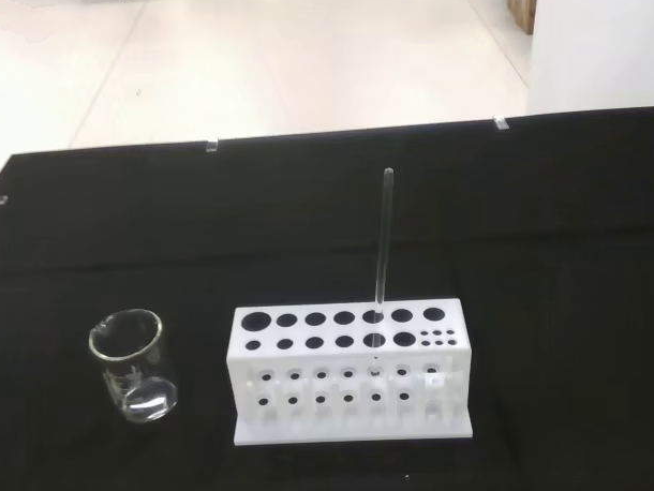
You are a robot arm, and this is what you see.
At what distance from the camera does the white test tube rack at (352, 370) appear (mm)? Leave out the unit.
622
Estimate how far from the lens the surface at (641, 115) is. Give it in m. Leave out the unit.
1.125
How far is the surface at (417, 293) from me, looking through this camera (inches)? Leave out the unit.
31.4
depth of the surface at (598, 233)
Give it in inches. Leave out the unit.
34.3
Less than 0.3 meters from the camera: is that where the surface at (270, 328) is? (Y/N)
N
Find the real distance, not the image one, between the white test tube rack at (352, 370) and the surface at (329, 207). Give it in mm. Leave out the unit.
382
